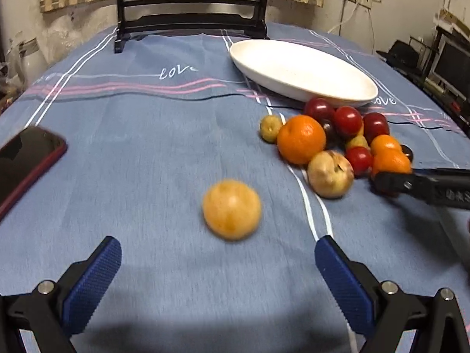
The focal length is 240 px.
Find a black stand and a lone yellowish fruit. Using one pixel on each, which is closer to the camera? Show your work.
Black stand: pixel (193, 20), depth ≈ 49.0 cm
Lone yellowish fruit: pixel (231, 209), depth ≈ 14.4 cm
Comparison: 14.4 < 49.0
Answer: lone yellowish fruit
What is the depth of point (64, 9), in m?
0.854
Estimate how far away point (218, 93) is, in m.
0.291
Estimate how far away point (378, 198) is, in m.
0.189
